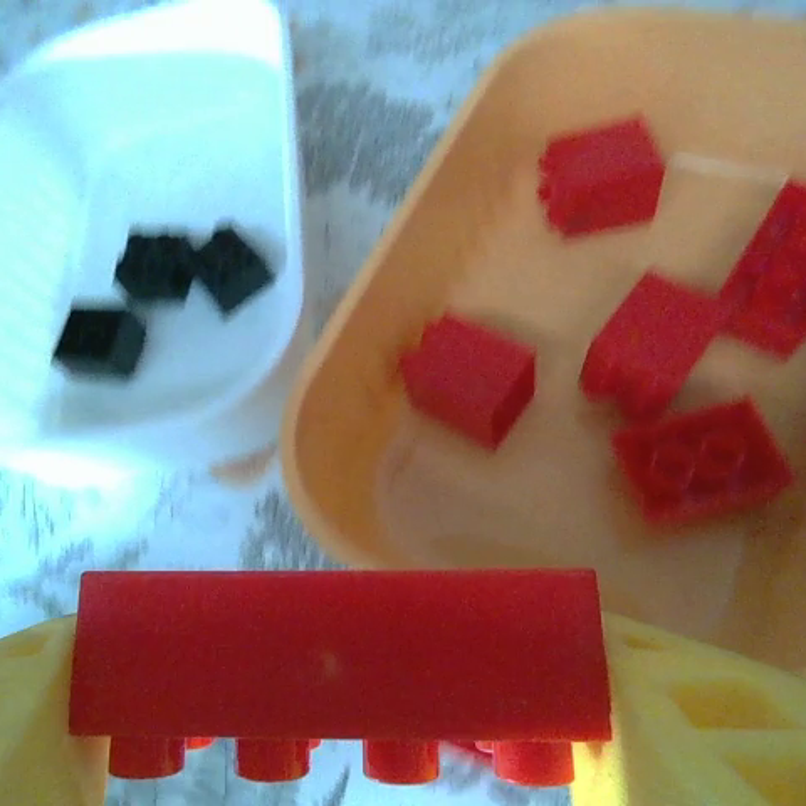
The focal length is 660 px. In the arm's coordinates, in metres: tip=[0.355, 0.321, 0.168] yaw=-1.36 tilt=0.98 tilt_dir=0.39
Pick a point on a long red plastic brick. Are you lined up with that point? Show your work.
Long red plastic brick: at (336, 664)
Going straight down, the gripper lands at: (332, 652)
Gap right in the image: about 0.006 m
Gap up in the image: about -0.004 m
Image right, in the arm's axes = (cos(yaw), sin(yaw)) = (cos(-1.36), sin(-1.36)) = (0.209, -0.978)
Image up, in the arm's axes = (-sin(yaw), cos(yaw)) = (0.978, 0.209)
Move = gap right * image right + gap up * image up = 0.006 * (0.209, -0.978) + (-0.004) * (0.978, 0.209) = (-0.003, -0.007) m
New position = tip + move = (0.355, 0.321) + (-0.003, -0.007) = (0.352, 0.314) m
Distance to move = sqrt((-0.003)^2 + (-0.007)^2) = 0.008 m
Lined up (within 0.02 m)? 0.008 < 0.02, so yes
